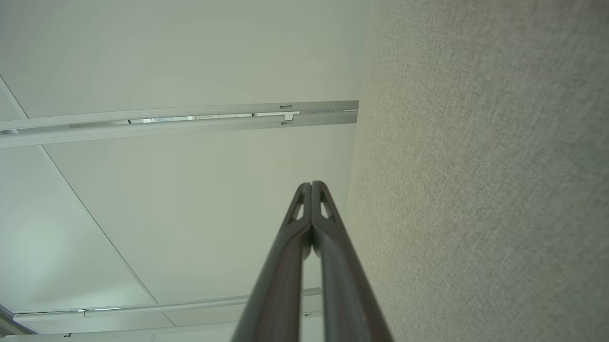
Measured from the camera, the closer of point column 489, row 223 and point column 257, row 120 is point column 489, row 223.
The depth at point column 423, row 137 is 218 mm.
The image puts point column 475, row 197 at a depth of 160 mm.
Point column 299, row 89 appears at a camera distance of 675 mm.
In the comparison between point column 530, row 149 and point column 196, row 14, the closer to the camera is point column 530, row 149.
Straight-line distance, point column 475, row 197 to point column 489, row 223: 19 mm.
